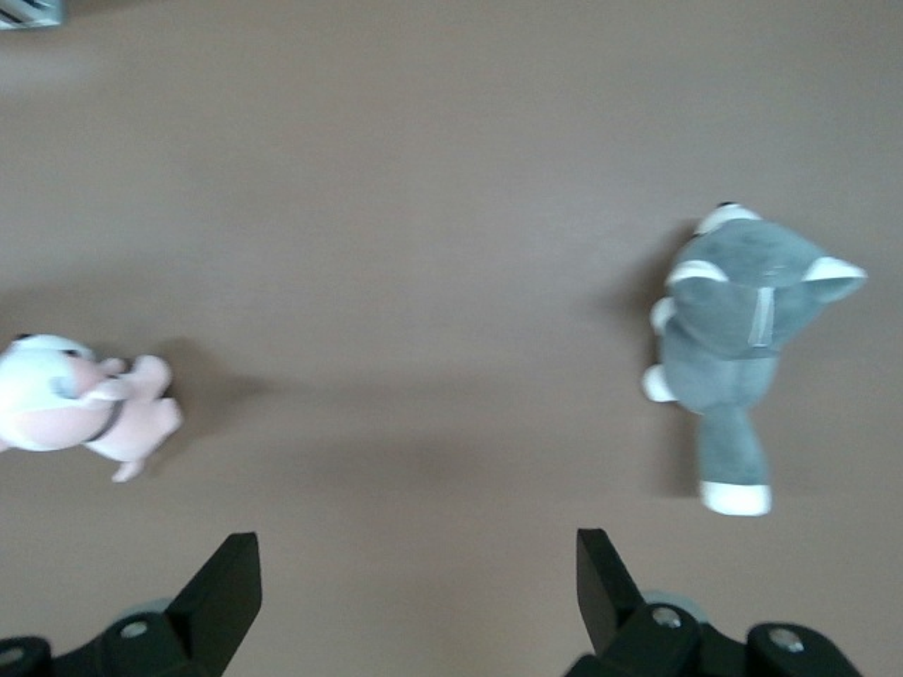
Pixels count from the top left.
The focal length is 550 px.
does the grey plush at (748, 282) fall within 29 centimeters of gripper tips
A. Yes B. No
B. No
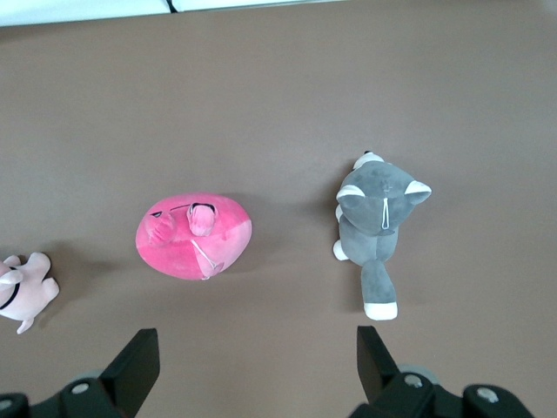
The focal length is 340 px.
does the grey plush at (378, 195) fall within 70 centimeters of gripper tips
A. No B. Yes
B. Yes
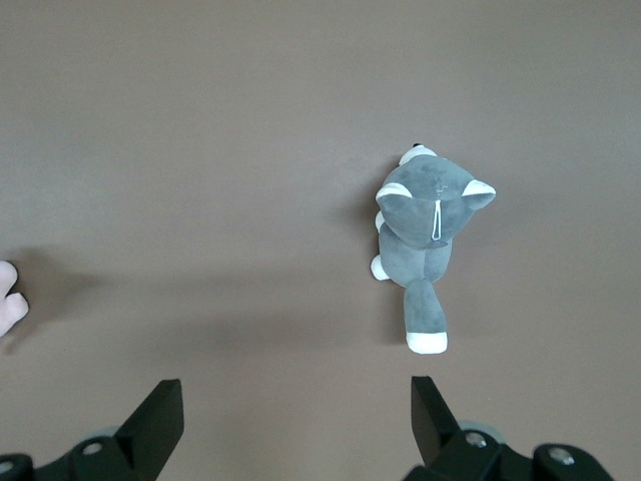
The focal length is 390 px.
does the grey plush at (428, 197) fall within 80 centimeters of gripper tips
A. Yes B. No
A. Yes
